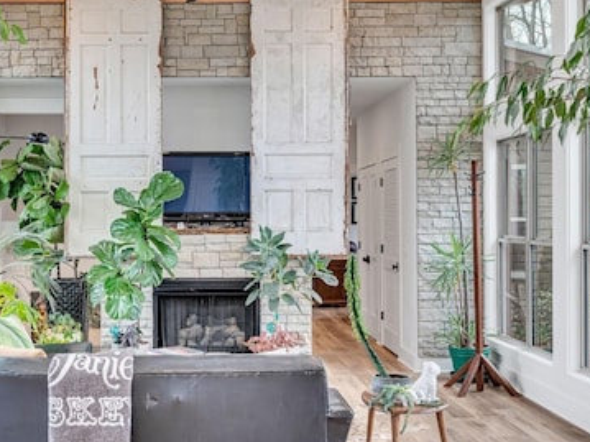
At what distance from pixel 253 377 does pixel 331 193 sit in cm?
323

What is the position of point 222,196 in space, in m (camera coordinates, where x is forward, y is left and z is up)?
(6.62, 0.62, 0.21)

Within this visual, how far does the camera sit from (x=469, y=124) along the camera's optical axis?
2.46m

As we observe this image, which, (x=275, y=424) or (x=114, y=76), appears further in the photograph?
(x=114, y=76)

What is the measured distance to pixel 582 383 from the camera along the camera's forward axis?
517 cm

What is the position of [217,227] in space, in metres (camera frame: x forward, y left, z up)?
(6.55, 0.65, -0.06)

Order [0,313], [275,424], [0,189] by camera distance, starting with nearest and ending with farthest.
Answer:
[275,424] < [0,313] < [0,189]

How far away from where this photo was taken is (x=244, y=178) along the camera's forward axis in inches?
262

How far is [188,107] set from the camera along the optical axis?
22.9 ft

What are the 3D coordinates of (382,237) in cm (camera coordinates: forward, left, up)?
(826, -89, -17)

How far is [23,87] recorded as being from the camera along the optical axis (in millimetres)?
6934

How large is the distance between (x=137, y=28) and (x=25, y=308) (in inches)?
98.6

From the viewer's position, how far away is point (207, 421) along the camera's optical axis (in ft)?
11.4

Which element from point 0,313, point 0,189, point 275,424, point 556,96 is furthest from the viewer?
point 0,189

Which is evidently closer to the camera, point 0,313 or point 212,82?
point 0,313

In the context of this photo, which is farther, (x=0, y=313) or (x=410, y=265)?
(x=410, y=265)

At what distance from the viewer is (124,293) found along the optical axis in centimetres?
604

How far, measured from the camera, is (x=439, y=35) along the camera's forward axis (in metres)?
6.84

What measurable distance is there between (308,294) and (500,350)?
1.61 meters

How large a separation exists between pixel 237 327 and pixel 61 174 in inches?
79.1

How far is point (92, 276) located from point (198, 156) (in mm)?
1391

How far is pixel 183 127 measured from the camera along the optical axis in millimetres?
6982

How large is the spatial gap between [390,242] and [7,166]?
12.2ft
